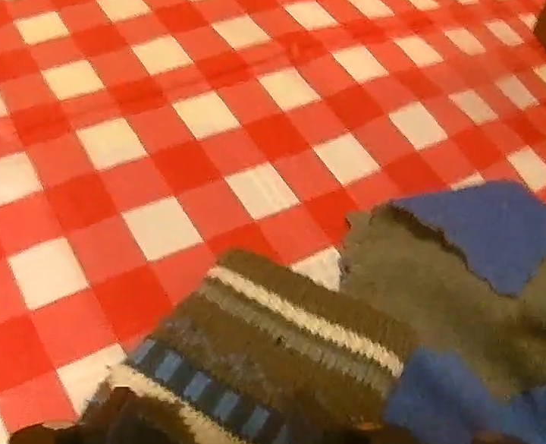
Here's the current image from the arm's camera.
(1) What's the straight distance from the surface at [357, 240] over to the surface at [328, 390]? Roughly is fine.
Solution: 77 millimeters
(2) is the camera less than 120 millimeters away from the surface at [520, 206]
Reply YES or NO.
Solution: NO
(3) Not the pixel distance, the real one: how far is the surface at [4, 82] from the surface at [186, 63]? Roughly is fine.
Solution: 102 millimeters
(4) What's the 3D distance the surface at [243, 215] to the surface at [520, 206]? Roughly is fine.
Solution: 130 millimeters
